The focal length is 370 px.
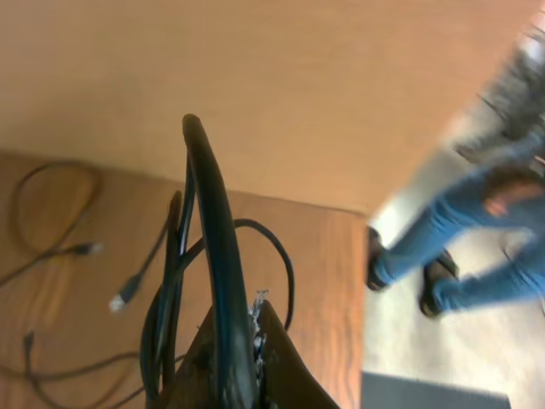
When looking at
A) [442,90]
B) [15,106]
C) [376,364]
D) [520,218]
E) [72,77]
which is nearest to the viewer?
[442,90]

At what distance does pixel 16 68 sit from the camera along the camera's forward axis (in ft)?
1.396

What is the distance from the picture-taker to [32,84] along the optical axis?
1.470ft

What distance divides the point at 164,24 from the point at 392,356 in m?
1.329

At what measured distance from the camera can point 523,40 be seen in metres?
0.322

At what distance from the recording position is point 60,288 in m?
0.530

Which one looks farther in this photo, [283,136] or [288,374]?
[283,136]

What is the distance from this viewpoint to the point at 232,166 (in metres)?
0.559

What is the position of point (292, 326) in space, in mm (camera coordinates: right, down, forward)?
(28, 179, 548)

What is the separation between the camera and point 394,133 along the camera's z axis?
0.446 meters

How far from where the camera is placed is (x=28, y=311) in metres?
0.510

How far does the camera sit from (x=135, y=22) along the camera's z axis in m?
0.346

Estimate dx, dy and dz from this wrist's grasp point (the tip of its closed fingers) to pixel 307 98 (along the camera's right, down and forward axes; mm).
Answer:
(47, -151, 316)

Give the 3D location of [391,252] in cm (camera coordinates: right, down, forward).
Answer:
(40.9, 16.9, 133.4)

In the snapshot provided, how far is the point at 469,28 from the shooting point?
1.044 ft

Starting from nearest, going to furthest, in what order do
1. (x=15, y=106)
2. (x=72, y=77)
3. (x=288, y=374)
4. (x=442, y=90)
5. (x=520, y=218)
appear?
(x=288, y=374) < (x=442, y=90) < (x=72, y=77) < (x=15, y=106) < (x=520, y=218)

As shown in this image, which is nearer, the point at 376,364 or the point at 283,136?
the point at 283,136

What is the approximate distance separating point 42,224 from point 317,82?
48.7 centimetres

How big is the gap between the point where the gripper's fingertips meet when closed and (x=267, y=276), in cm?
48.7

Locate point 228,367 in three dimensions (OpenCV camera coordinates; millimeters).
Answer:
(-8, 28, 63)

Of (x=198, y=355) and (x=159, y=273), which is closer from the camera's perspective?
(x=198, y=355)

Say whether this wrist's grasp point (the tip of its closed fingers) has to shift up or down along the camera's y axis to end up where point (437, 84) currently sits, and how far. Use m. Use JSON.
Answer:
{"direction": "up", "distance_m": 0.151}

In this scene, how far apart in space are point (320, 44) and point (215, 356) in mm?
336

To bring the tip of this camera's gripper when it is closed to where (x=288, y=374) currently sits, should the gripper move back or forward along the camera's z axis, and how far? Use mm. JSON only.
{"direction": "back", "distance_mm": 31}

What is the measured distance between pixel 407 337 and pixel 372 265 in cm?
27.9

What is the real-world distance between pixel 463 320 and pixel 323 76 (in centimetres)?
136.0

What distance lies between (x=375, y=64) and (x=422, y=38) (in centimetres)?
4.5
